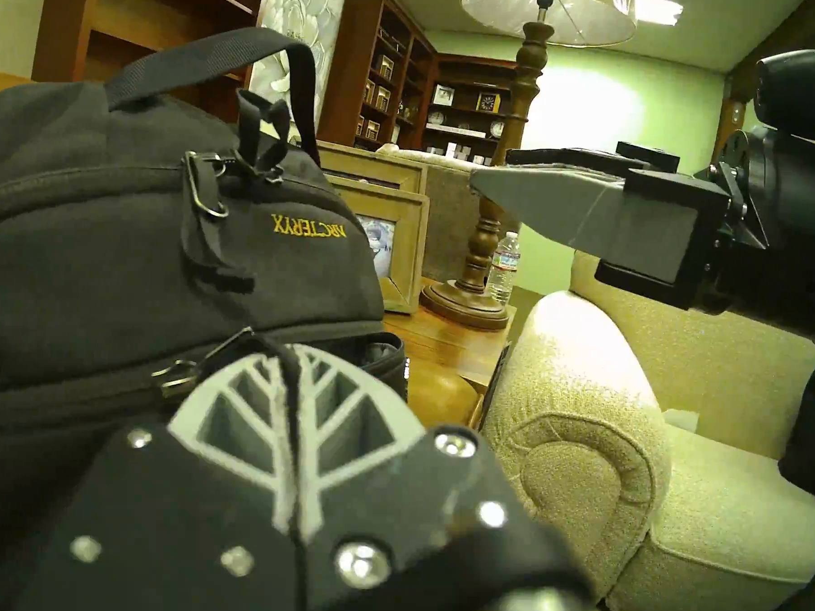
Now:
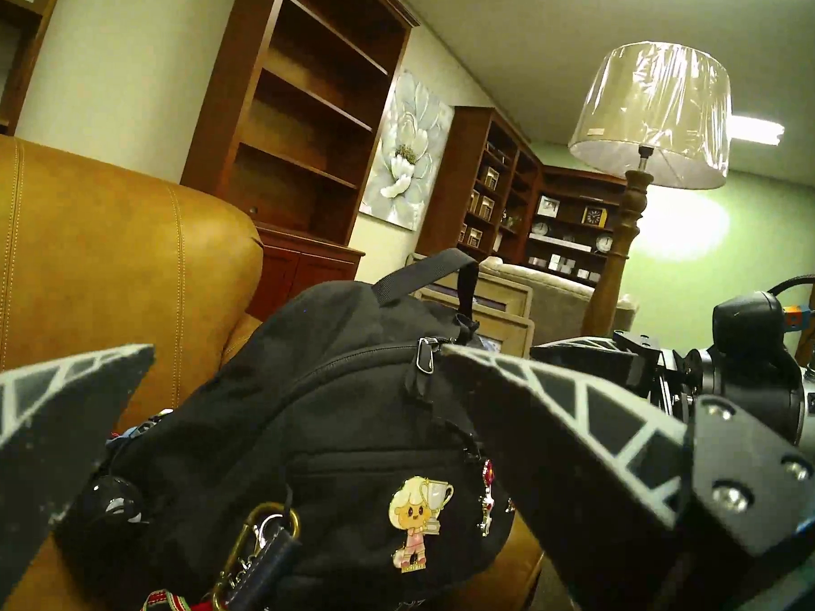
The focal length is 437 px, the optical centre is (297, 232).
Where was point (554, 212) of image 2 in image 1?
[449, 101]
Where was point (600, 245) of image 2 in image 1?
[494, 130]
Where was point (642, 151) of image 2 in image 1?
[541, 1]
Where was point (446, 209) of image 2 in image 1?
[343, 102]
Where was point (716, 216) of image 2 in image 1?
[608, 97]
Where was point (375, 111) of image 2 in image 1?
out of view
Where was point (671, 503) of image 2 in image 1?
on the gripper
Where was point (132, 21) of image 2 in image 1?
out of view
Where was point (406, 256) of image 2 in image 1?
hidden
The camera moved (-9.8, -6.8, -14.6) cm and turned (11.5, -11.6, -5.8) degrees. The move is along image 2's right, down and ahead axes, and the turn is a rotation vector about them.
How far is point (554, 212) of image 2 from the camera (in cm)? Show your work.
In image 1: (449, 101)
Lens distortion: too large to triangulate
Depth by eye ≈ 421.8 cm
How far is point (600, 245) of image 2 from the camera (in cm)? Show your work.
In image 1: (494, 130)
Lens distortion: too large to triangulate
Depth by eye ≈ 393.2 cm
